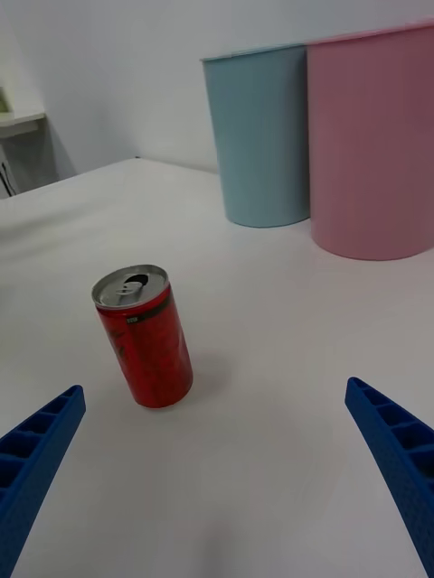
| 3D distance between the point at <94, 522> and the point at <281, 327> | 0.215 metres |
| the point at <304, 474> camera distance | 0.221 metres |
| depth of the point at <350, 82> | 0.326 metres |
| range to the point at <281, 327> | 0.340 metres |
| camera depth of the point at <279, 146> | 0.458 metres |
